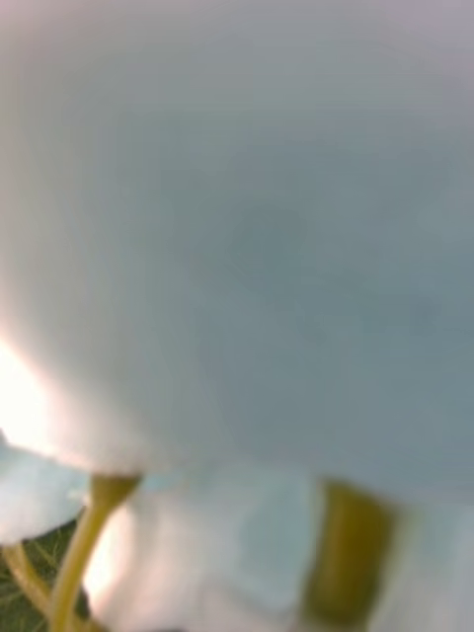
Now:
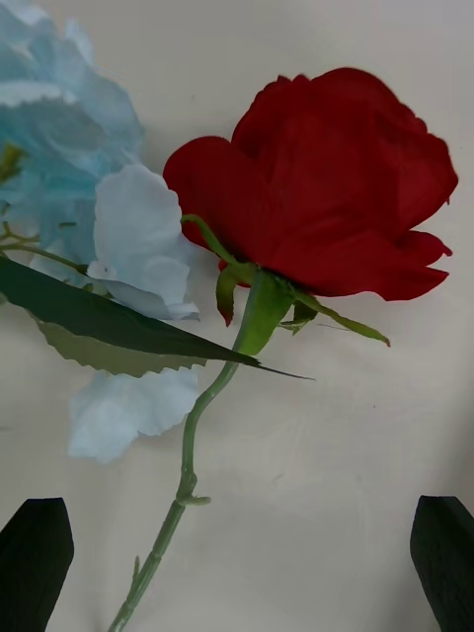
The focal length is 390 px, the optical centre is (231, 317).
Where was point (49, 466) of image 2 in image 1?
out of view
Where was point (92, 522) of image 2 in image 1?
out of view
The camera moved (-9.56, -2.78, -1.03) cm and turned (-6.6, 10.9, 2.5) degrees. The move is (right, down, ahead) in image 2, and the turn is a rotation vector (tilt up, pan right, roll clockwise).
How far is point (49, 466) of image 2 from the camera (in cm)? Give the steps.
Match in image 1: out of view, so can't triangulate
Depth by eye ~ 19.3 cm
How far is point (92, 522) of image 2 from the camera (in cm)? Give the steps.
Match in image 1: out of view, so can't triangulate
Depth by eye ~ 20.2 cm
